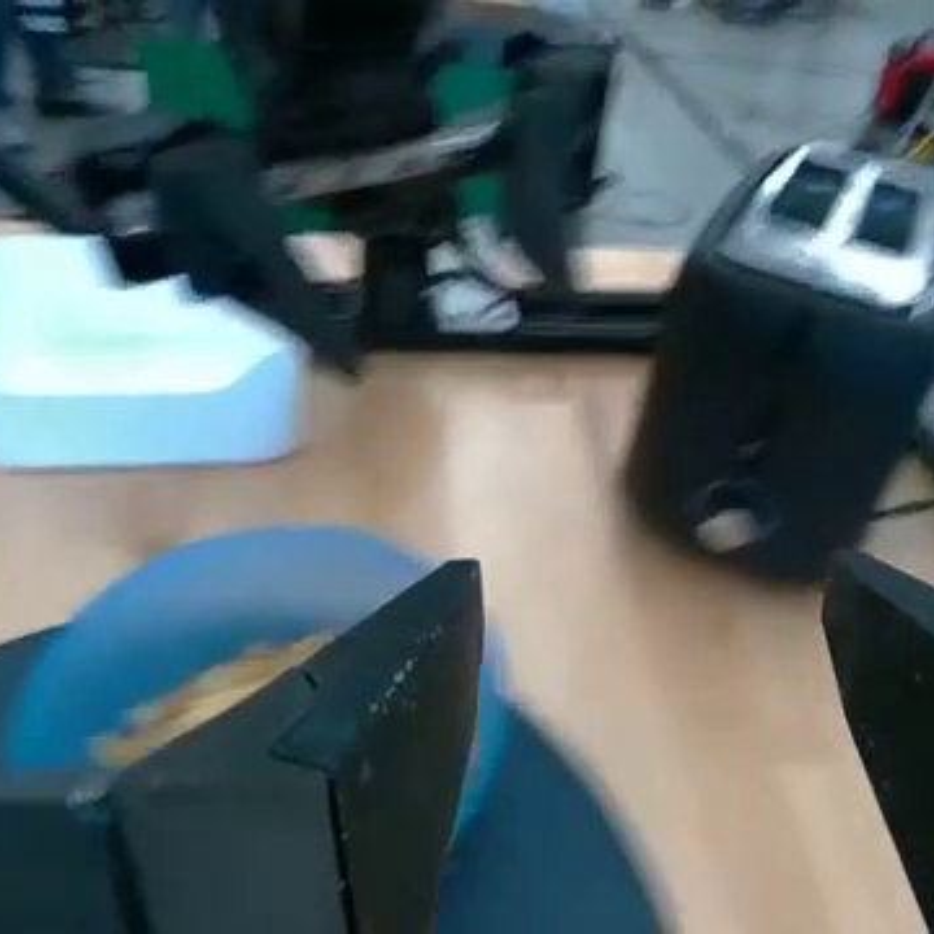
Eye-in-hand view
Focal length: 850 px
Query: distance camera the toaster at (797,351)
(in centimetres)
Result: 39.6 centimetres
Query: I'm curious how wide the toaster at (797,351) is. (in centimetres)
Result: 13.1 centimetres
